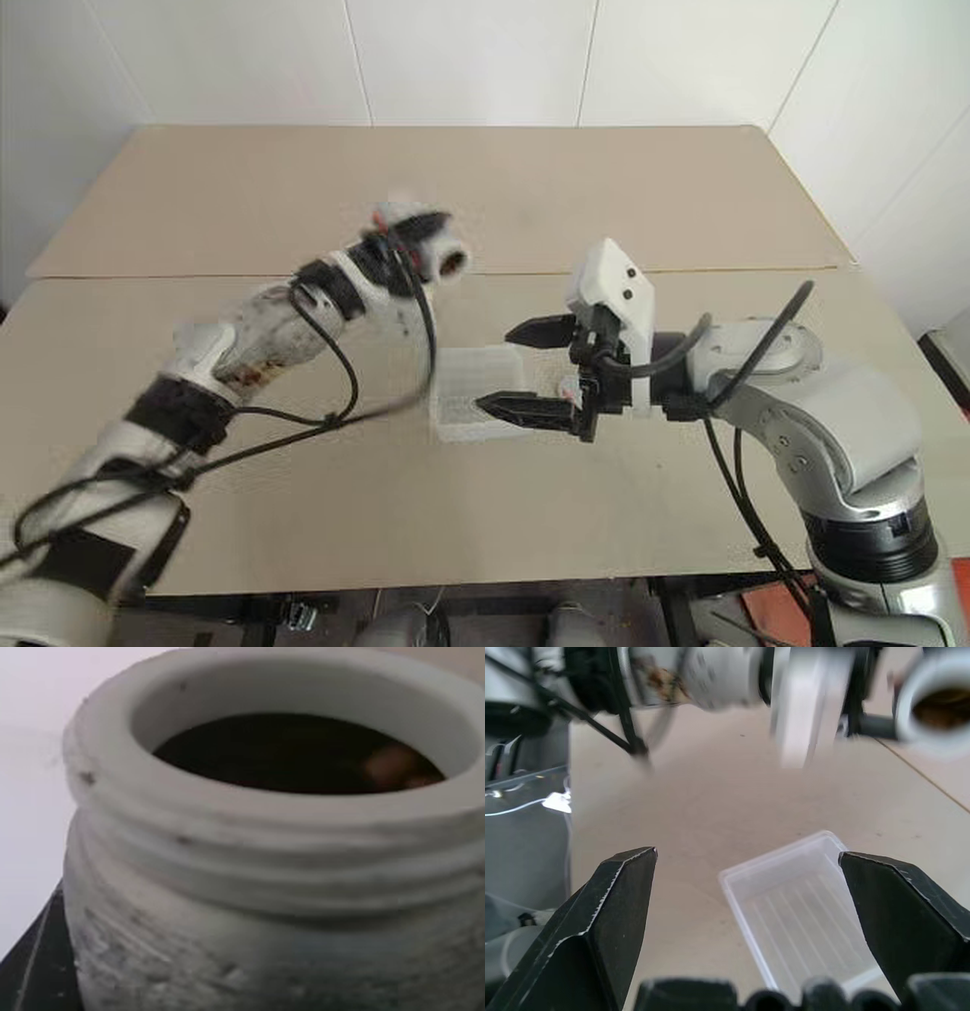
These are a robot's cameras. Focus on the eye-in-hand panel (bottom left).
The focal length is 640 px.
Depth of the spot at (97, 707) from the viewer, in millimetres? Number only. 58
Does the spot at (276, 768) fall at a range of less than 200 mm from the camera? yes
The spot at (212, 673) from the jar at (297, 931), distance, in millimetres? Number only. 28
